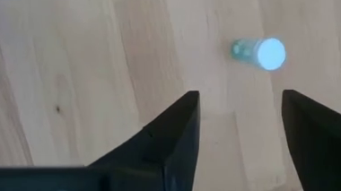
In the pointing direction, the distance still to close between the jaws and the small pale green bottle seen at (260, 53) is 13.0 cm.
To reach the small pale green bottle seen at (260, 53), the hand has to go right.
